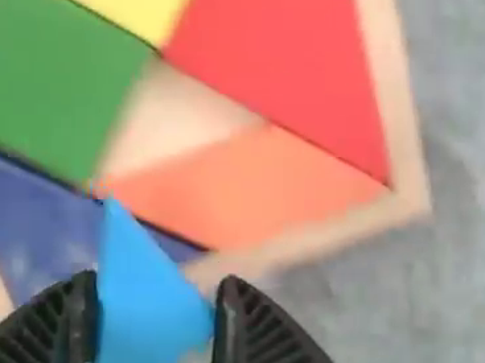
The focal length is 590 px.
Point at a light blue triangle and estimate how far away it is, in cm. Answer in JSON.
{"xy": [157, 318], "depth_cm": 11.8}
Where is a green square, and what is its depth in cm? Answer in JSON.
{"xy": [48, 70], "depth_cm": 13.3}
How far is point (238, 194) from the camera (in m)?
0.149
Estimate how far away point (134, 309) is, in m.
0.119
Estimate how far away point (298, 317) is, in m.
0.170
